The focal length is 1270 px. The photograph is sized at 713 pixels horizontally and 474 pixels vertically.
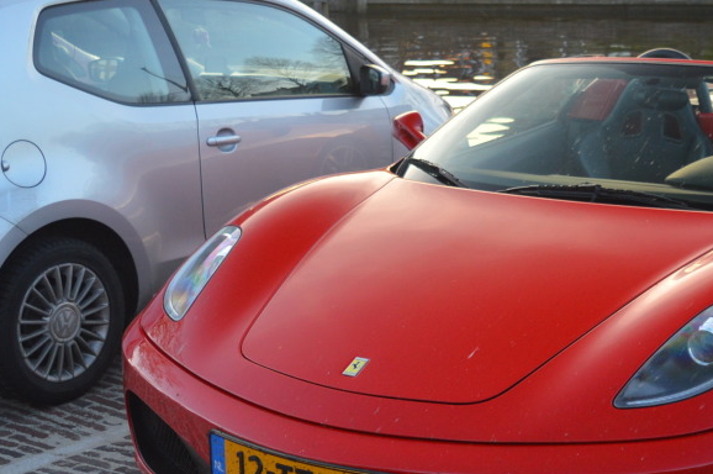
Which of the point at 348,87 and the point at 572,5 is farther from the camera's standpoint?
the point at 572,5

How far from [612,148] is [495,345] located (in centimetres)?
129

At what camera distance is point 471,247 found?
11.5ft

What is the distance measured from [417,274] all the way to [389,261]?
14 cm

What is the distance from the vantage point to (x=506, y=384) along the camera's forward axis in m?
2.93

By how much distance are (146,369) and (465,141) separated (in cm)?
145

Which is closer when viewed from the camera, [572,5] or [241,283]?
[241,283]

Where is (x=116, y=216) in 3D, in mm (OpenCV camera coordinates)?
(-924, -81, 5057)

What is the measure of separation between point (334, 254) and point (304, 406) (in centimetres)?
71

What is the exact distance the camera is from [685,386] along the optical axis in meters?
2.84

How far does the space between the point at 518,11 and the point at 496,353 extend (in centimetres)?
2934

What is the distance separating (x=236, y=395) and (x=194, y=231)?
7.58 feet

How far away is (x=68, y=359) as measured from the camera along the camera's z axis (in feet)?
16.2

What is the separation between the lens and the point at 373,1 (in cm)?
3576

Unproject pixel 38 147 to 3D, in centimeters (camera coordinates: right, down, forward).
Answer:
(-116, -33, 483)

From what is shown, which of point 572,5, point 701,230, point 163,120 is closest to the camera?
point 701,230

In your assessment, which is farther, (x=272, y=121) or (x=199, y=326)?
(x=272, y=121)

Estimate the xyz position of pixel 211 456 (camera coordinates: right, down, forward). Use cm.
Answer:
(-35, 53, 315)

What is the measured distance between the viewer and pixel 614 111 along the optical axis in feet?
13.8

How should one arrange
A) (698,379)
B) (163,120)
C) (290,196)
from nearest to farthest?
(698,379), (290,196), (163,120)

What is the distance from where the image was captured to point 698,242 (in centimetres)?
340

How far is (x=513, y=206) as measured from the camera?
3.78m

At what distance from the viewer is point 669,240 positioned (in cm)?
343
